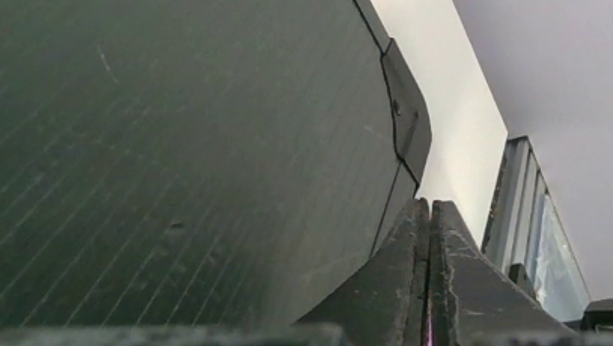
<question>Is point <509, 187> in front of point <244, 261>, as seen from the camera?</question>
<answer>No.</answer>
<question>From where this photo was taken, how far away is point <440, 196>? Measure in centimetres. Number only.</question>
<answer>47.0</answer>
<question>How far off is point <74, 137> from whoever took this picture? Measure in centimetres. Number only.</question>
<answer>22.6</answer>
<question>For this image, determine the depth of point <39, 80>. Measure in centimetres. Number only.</question>
<answer>22.1</answer>
<question>Report the point-to-point distance between point <244, 261> and point <595, 149>. Measure in centimetres. Number only.</question>
<answer>57.3</answer>
<question>Point <564, 5> is less than 30 cm from camera, true?</question>
<answer>No.</answer>
<question>What's the distance to point <595, 149> from the camera position? Measure in centimetres. Number only.</question>
<answer>71.7</answer>
